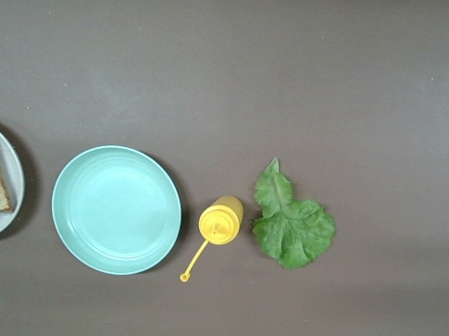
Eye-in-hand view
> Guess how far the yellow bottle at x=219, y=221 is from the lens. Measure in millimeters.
Somewhere near 410 millimeters.
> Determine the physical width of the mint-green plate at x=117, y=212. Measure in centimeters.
About 19.8 centimeters.
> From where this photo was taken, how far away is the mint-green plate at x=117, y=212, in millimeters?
It's 562 millimeters away.
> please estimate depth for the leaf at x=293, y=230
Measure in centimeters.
The leaf at x=293, y=230 sits about 55.4 centimeters away.
